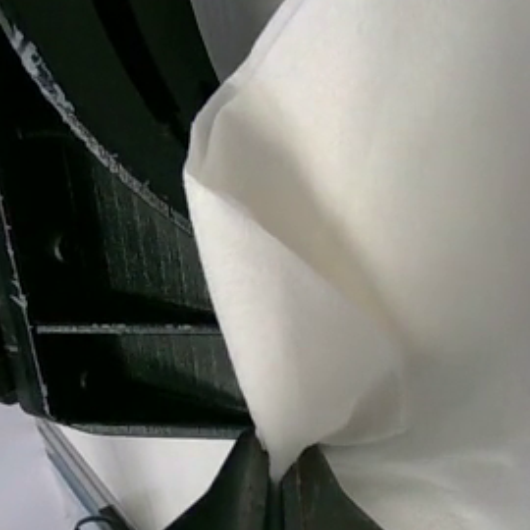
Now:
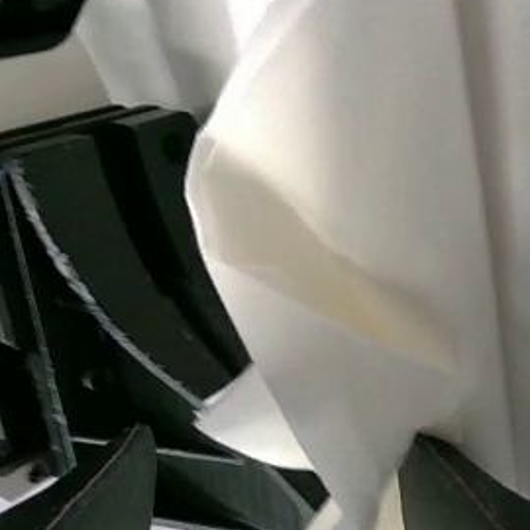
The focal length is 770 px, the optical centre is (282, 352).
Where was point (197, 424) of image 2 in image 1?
moved
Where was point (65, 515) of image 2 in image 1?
on the gripper
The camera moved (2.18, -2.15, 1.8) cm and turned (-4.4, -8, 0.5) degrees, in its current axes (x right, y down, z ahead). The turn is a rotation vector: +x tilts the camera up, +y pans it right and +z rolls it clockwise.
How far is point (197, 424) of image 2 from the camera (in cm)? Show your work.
Match in image 1: it moved, so can't triangulate
Estimated depth ~ 18.9 cm
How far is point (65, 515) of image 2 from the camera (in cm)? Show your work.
Match in image 1: it moves with the camera, so can't triangulate
Estimated depth ~ 9.9 cm
